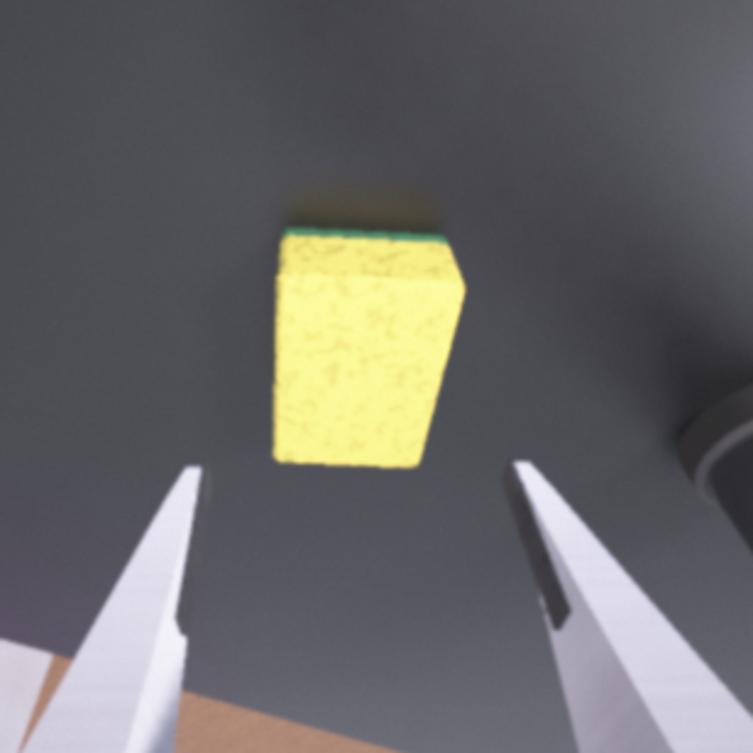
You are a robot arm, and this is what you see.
find the forward offset of the sponge from the fingertips along the gripper's axis
In cm, please. A rough figure will do. Answer: 9 cm
Compared with the jaws, is the sponge on the left or the right? Answer: right
left or right for the spot at (x=147, y=42) Answer: left
How far does the TCP still need to travel forward to reach the level of the spot at (x=147, y=42) in cm? A rough figure will do. Answer: 13 cm
